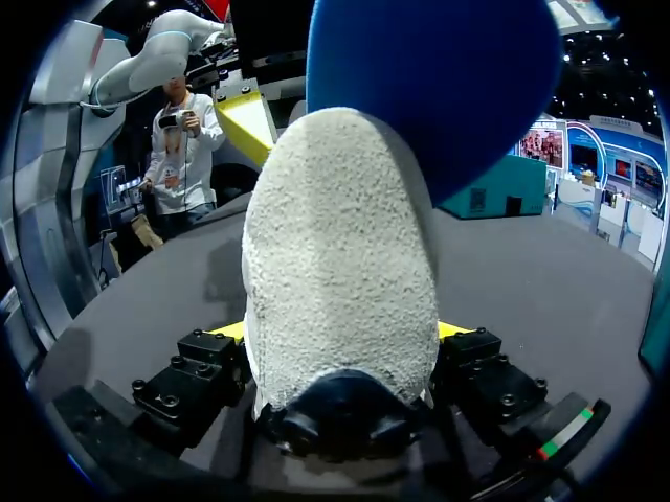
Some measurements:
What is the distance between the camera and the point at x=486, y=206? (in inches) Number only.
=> 14.8
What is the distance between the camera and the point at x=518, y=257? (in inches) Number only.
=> 8.9
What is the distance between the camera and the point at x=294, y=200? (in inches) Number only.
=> 2.2
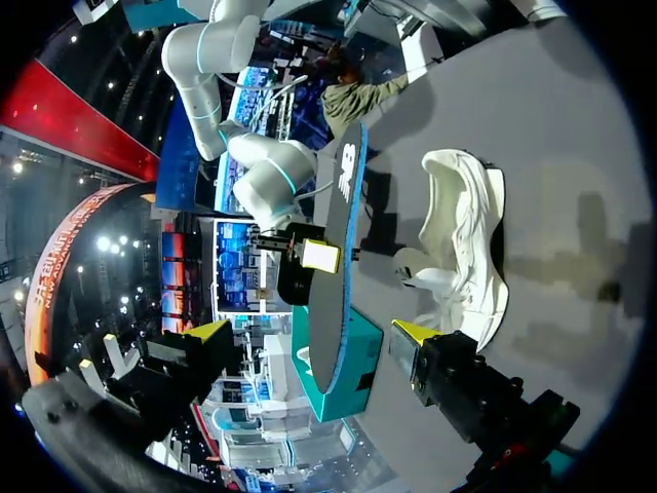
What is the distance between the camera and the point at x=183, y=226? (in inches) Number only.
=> 195.6
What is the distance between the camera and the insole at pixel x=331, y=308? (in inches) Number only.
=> 7.1
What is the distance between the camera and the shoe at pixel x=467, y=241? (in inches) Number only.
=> 7.7
